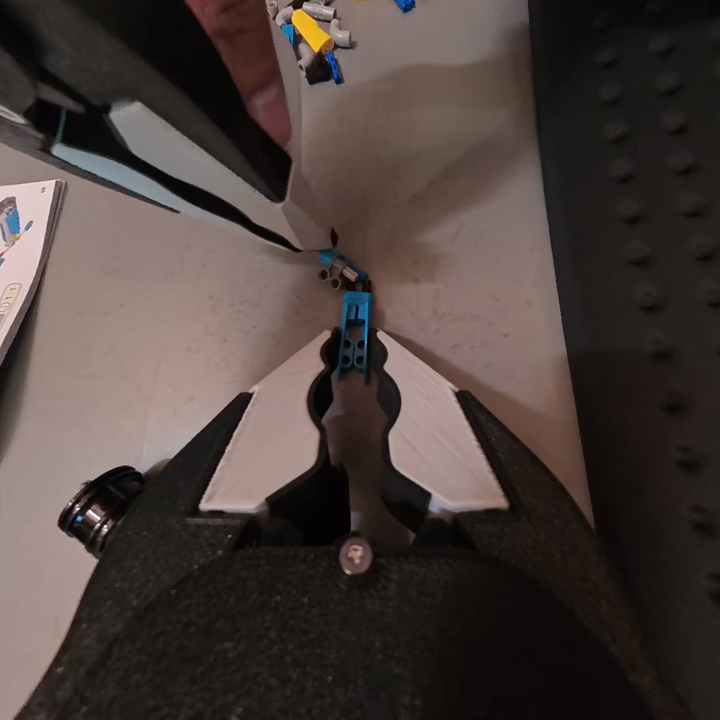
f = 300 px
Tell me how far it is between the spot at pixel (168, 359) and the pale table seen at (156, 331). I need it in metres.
Somewhere around 0.019 m.
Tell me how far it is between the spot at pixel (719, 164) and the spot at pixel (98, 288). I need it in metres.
Somewhere around 0.330 m.
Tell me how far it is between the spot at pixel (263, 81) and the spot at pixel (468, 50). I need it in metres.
Somewhere around 0.200 m.
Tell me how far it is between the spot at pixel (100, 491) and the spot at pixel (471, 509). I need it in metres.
Somewhere around 0.143 m.
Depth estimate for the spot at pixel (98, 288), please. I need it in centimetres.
The camera is 17.8 cm from the spot at pixel (98, 288).
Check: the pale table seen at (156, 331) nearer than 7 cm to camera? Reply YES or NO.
NO
